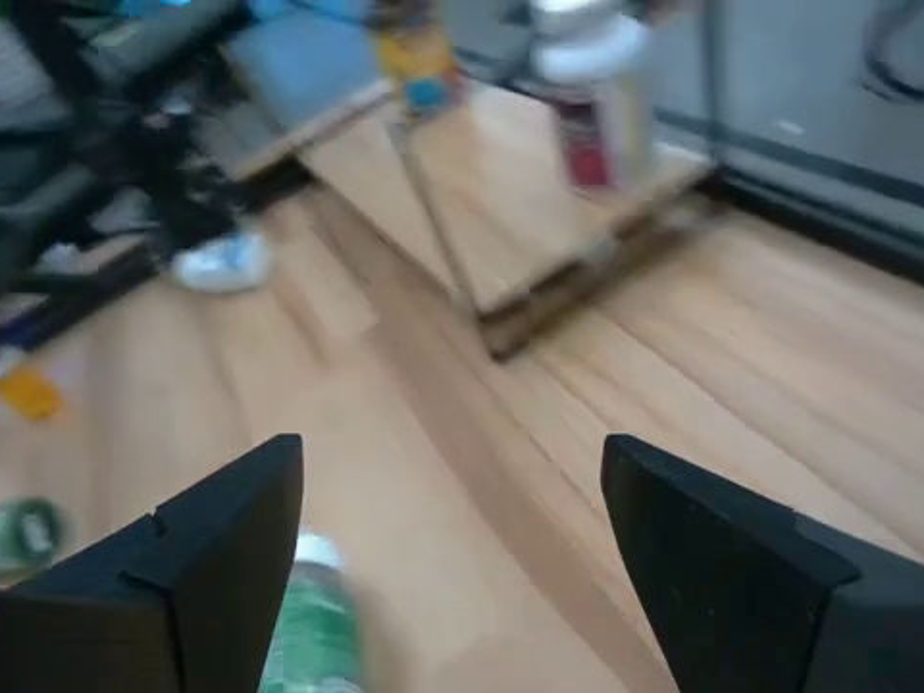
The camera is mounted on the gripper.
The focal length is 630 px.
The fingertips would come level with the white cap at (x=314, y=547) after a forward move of 0.172 m.
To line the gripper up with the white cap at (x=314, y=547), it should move 0.056 m left and 0.155 m down.
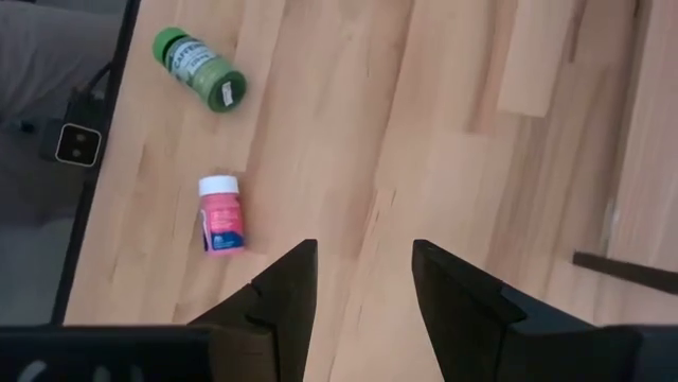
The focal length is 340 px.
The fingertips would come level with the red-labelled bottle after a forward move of 0.210 m.
